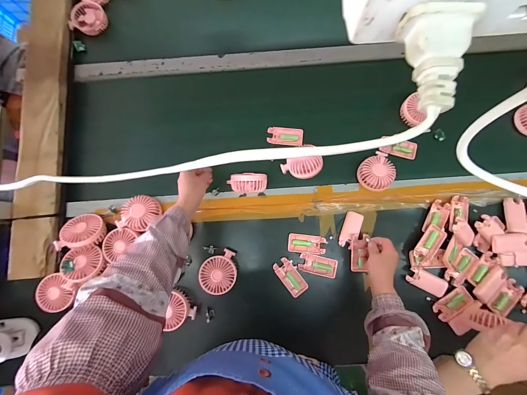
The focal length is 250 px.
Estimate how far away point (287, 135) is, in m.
0.660
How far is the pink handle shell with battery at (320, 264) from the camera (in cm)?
62.5
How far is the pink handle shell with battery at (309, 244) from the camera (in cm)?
63.3
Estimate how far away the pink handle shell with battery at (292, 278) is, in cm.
61.0
